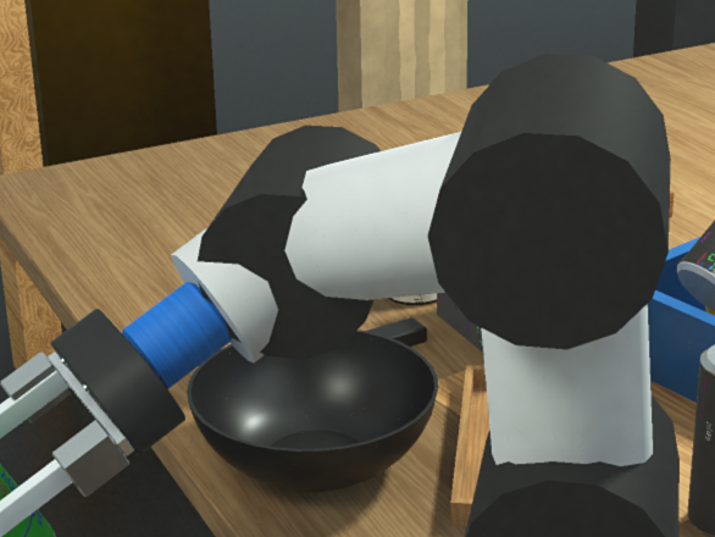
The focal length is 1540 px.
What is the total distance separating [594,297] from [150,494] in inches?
74.10

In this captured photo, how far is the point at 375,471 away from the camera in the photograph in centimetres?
111.9

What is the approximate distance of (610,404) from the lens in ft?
2.386

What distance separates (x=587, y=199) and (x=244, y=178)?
297 millimetres

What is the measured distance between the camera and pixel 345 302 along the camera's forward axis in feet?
2.855

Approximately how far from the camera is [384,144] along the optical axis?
71.45 inches

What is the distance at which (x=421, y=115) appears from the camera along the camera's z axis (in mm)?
1905

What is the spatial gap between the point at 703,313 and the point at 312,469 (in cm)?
35.8

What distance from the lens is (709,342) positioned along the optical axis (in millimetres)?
1229

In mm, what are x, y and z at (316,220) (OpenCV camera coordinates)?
(-22, -26, 833)

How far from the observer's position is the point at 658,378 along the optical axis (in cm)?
128.6

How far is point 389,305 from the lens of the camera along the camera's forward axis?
4.696 feet

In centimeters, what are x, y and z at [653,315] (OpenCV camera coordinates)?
(24.2, 3.8, 127.0)

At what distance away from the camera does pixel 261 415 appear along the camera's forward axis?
1.227 metres

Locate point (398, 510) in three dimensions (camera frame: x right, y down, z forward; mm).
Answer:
(30, 177, 1128)
